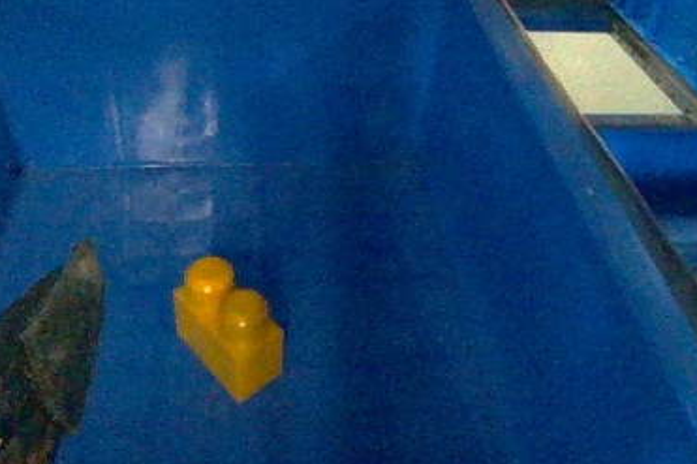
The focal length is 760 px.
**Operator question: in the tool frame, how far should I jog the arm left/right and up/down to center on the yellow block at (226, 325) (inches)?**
left 2.6 and down 8.9

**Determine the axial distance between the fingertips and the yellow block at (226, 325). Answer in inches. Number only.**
8.5

